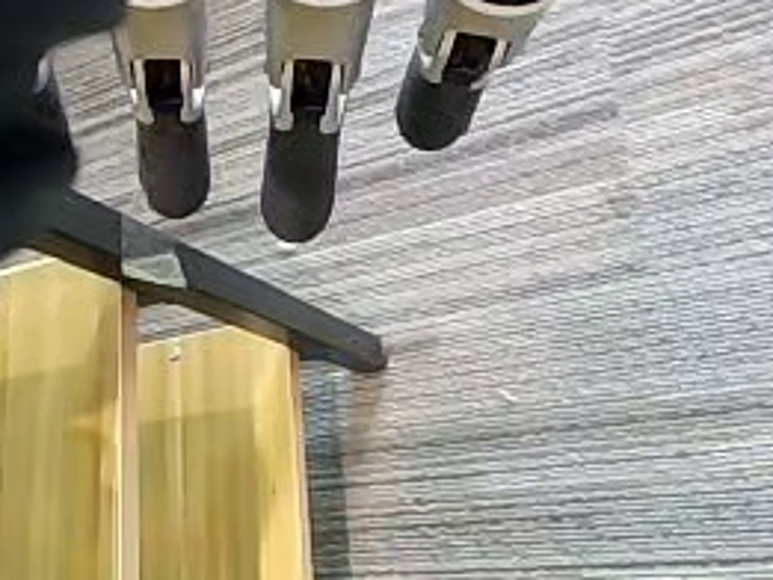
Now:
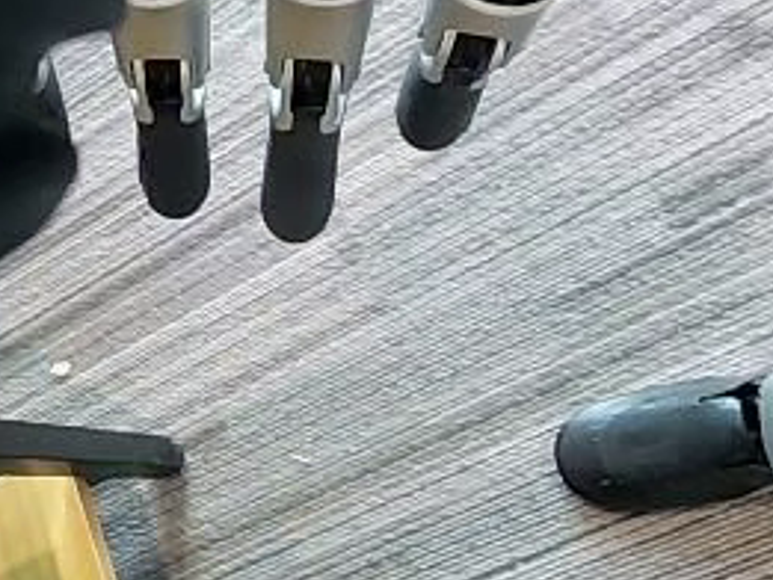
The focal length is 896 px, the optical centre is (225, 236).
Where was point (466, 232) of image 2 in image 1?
[763, 213]
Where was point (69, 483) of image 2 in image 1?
[282, 351]
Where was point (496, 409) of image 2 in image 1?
[738, 405]
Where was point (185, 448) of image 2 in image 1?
[390, 352]
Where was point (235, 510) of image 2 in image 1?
[425, 424]
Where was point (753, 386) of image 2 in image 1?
out of view
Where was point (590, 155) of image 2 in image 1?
out of view
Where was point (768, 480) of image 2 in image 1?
out of view
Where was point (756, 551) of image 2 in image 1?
out of view
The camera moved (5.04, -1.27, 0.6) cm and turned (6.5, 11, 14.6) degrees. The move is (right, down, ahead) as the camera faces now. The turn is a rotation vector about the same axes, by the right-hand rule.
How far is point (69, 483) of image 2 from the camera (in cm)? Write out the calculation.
Same point in image 1: (282, 351)
Lens distortion: small
With the camera's turn undone = (282, 351) rotated by (-6.5, -11, -14.6) degrees = (152, 459)
Shift in x = 152 - 69 = 83 px
Pixels from centre = 152 - 225 = -73 px
Depth = (focal length * move right - pixels from centre * move ahead) / shift = (896 * 5.04 - (-73) * 0.6) / 83 = (4515.84 - (-43.8)) / 83 = 4559.64 / 83 = 54.9 cm
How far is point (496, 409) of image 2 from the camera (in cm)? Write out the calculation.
Same point in image 1: (738, 405)
Lens distortion: small
With the camera's turn undone = (738, 405) rotated by (-6.5, -11, -14.6) degrees = (574, 386)
Shift in x = 574 - 496 = 78 px
Pixels from centre = 574 - 225 = 349 px
Depth = (focal length * move right - pixels from centre * move ahead) / shift = (896 * 5.04 - 349 * 0.6) / 78 = (4515.84 - 209.4) / 78 = 4306.44 / 78 = 55.2 cm
